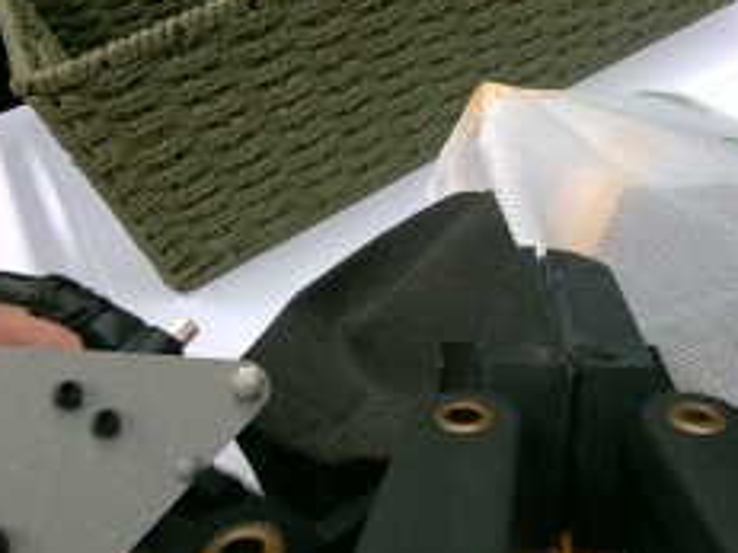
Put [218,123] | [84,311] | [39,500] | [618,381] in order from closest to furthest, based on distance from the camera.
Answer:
[618,381], [39,500], [84,311], [218,123]

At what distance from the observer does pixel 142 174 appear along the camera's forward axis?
0.300 m

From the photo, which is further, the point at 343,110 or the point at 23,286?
the point at 343,110

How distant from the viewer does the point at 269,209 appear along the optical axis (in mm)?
337

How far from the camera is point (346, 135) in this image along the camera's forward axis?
332 millimetres

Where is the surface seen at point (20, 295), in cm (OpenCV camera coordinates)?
(-6.8, 0.4, 14.9)

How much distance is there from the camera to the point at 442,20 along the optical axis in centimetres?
31.8

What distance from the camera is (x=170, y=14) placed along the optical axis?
50.9cm

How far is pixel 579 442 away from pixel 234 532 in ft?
0.131

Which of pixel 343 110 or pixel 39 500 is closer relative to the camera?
pixel 39 500

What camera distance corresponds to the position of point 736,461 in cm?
6.1

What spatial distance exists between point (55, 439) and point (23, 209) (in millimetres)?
358

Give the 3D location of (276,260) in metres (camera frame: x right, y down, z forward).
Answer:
(-0.043, -0.008, 0.348)

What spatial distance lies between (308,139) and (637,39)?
0.663ft

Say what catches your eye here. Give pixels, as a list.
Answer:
- hem [509,183]
- garment [397,314]

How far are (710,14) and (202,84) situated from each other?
0.302m

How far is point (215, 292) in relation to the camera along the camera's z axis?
345mm

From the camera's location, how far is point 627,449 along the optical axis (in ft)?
0.245
